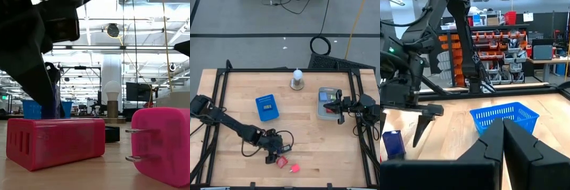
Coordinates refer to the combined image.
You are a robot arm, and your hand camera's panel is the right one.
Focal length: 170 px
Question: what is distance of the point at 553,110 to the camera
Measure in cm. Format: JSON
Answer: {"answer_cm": 56.1}

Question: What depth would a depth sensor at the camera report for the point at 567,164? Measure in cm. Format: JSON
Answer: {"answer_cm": 3.5}

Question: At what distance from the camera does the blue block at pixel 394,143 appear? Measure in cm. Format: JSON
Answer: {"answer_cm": 38.2}

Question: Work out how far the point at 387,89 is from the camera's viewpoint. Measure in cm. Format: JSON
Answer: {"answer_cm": 33.8}

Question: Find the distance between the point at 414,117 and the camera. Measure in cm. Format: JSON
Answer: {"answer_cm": 59.4}

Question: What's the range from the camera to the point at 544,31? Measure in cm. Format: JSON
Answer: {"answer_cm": 345.4}

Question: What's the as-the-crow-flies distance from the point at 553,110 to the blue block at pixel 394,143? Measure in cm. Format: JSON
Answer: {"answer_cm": 47.4}

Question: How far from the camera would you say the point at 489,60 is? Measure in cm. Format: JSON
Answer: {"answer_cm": 216.0}

